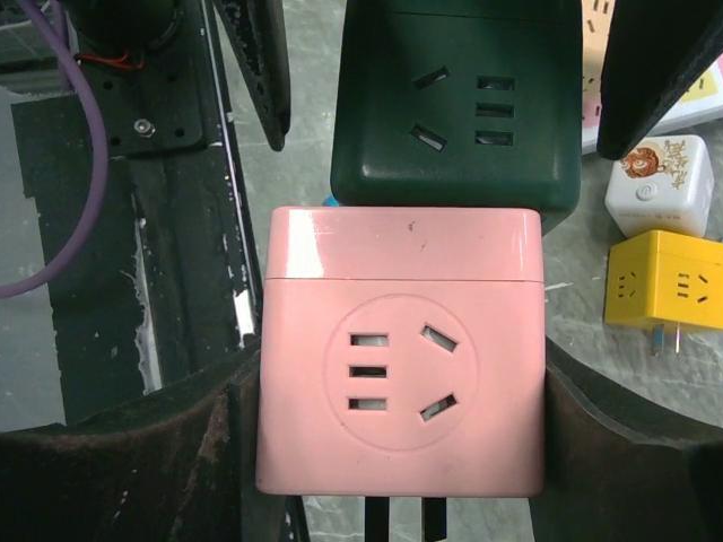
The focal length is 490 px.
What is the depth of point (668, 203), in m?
0.31
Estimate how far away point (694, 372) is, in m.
0.37
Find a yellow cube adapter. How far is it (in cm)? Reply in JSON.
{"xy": [665, 280], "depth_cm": 31.4}
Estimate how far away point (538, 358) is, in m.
0.10
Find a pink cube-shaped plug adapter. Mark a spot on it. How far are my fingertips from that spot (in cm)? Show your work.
Where the fingertips would meet: at (410, 330), depth ≈ 14.9 cm
Pink cube-shaped plug adapter: at (400, 329), depth ≈ 9.9 cm
Forward = object depth − fingertip depth = 9.9 − 14.9 = -5.0 cm
Right of the fingertips ≈ 0.0 cm
Down from the fingertips ≈ -0.6 cm
Straight-line distance = √(forward² + right² + down²) = √((-5.0)² + 0.0² + (-0.6)²) = 5.0 cm
